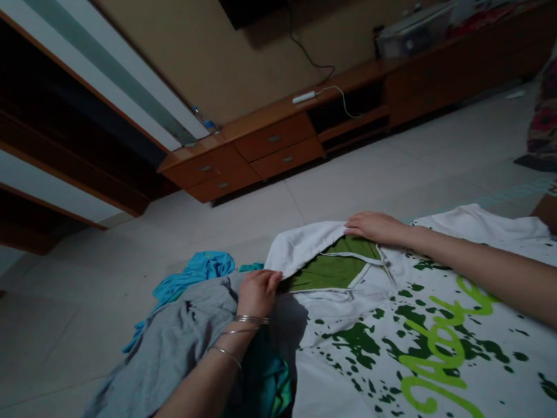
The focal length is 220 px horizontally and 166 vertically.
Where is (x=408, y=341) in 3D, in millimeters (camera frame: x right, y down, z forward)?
(180, 243, 251)

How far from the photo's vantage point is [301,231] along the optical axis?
1.630 ft

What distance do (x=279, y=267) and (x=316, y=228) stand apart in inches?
5.60

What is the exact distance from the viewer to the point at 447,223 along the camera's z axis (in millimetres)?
364

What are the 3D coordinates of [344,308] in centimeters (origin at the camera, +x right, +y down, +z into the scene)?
(10.6, 21.4, 31.5)

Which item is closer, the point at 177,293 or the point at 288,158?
the point at 177,293

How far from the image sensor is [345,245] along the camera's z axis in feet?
1.41

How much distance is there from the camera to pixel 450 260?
0.802 feet

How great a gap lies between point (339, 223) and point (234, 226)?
113.4cm

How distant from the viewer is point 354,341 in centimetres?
28.0

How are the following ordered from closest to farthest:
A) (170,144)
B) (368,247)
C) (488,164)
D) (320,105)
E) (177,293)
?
(368,247) < (177,293) < (488,164) < (320,105) < (170,144)

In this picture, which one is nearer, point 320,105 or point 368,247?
point 368,247

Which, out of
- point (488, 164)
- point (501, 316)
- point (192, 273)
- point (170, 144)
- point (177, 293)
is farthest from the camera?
point (170, 144)

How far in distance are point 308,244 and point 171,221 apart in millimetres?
1975

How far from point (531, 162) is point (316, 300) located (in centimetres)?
115.8

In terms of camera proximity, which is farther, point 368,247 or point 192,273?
point 192,273

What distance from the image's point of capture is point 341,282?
36.9cm

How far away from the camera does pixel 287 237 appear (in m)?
0.49

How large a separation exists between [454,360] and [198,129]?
1.86m

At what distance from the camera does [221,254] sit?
57.4 centimetres

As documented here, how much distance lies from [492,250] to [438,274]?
4.47 inches

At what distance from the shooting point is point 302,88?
5.036 feet

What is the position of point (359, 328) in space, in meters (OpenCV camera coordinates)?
(0.122, 0.244, 0.291)
